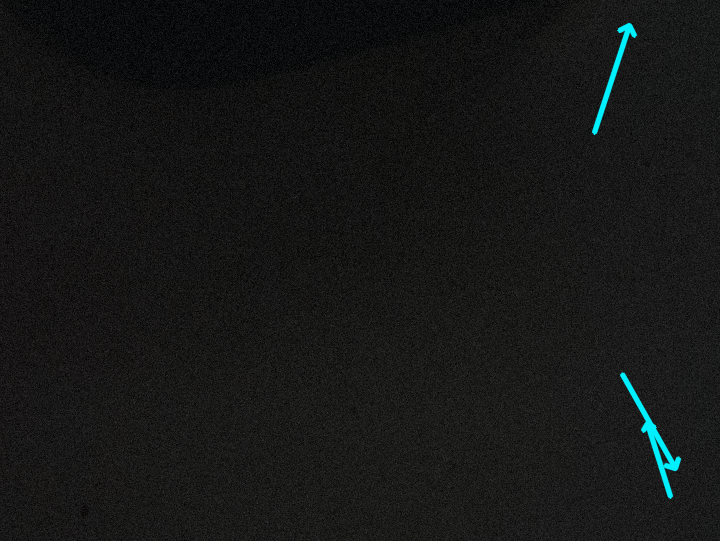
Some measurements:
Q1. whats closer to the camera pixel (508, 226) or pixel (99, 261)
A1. pixel (99, 261)

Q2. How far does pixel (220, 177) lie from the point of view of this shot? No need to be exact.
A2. 12 cm

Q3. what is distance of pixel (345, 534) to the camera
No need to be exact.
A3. 12 cm

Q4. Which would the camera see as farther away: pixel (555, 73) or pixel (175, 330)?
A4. pixel (555, 73)

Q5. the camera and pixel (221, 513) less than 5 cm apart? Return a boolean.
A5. false

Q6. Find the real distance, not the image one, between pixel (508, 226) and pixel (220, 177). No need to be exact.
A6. 6 cm

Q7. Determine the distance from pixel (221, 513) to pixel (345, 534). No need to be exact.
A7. 2 cm

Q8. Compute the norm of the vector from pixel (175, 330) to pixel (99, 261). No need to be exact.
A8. 2 cm

